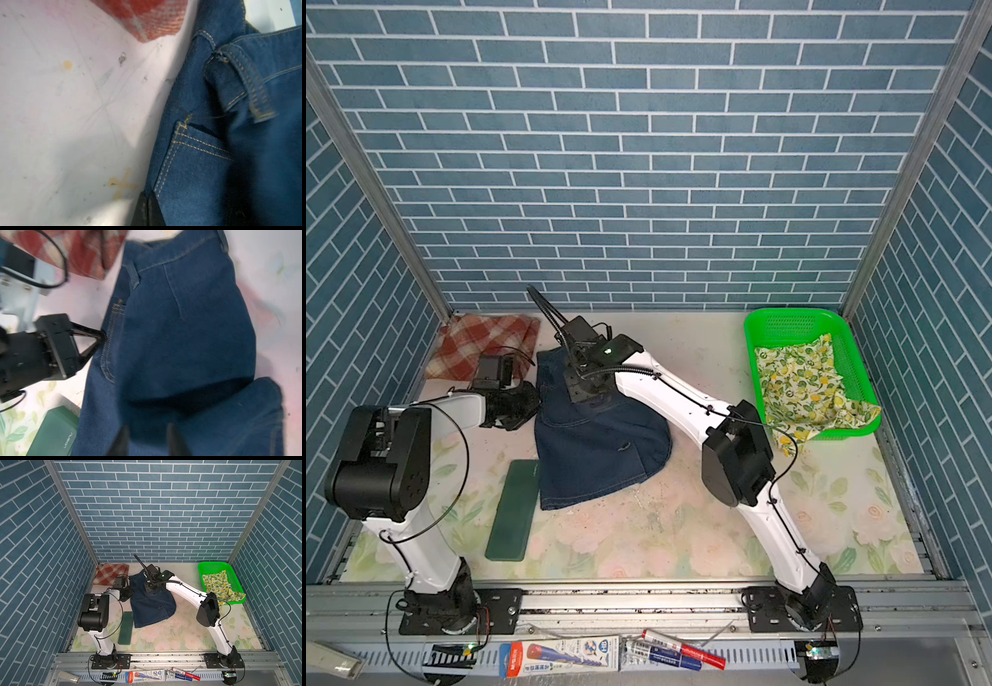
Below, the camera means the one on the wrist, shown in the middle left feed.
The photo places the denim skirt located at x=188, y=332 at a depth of 199 millimetres.
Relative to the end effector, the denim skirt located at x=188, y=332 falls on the right.
